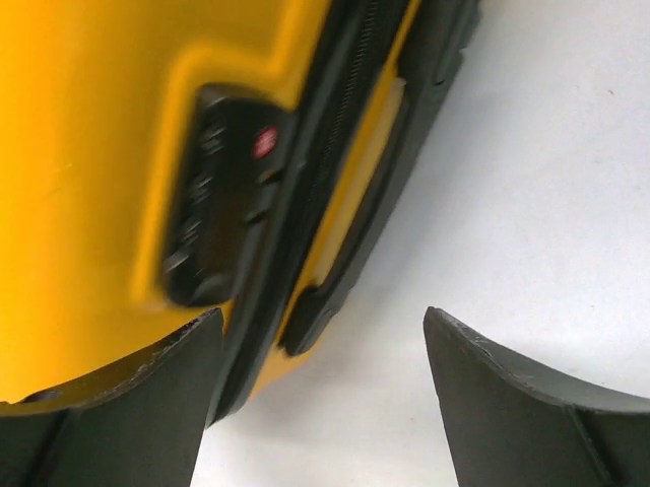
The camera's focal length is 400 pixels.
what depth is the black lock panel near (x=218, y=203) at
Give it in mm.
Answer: 135 mm
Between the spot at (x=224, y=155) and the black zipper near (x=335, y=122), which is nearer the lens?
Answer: The spot at (x=224, y=155)
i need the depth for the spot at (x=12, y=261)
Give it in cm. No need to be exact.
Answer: 12 cm
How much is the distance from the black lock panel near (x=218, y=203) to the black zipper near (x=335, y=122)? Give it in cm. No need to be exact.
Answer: 6 cm
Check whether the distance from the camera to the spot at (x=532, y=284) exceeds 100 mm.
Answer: Yes
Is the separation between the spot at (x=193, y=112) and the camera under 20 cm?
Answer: Yes
